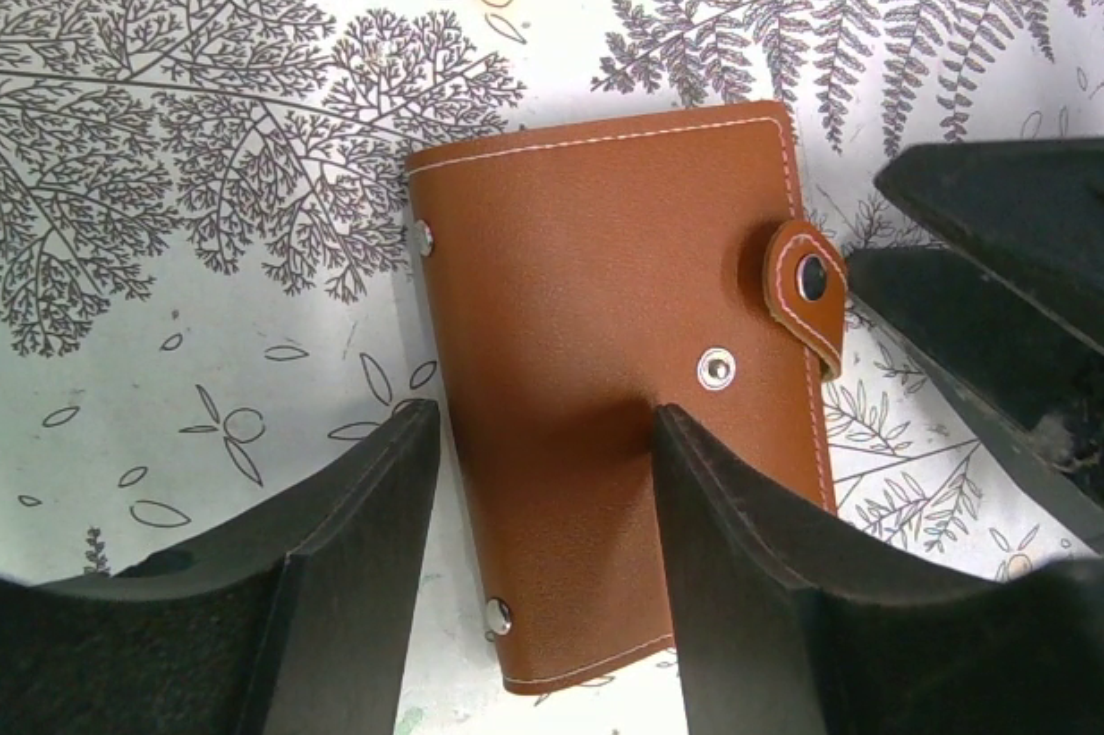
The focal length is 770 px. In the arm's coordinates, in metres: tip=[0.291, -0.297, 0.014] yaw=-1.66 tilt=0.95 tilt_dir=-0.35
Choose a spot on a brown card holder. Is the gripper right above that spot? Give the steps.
Brown card holder: pixel (639, 278)
Spot straight below the gripper: (545, 419)
Gap right in the picture ≈ 0.017 m
Gap up in the picture ≈ 0.028 m
Picture right, in the arm's axes = (cos(yaw), sin(yaw)) = (cos(-1.66), sin(-1.66)) = (-0.089, -0.996)
Picture up, in the arm's axes = (-sin(yaw), cos(yaw)) = (0.996, -0.089)
Move = gap right × picture right + gap up × picture up = 0.017 × (-0.089, -0.996) + 0.028 × (0.996, -0.089) = (0.026, -0.019) m
Target = tip + move = (0.291, -0.297) + (0.026, -0.019) = (0.317, -0.316) m
Length of the move = √(0.026² + (-0.019)²) = 0.032 m
Lined up (within 0.02 m)? 0.032 ≥ 0.02, so no
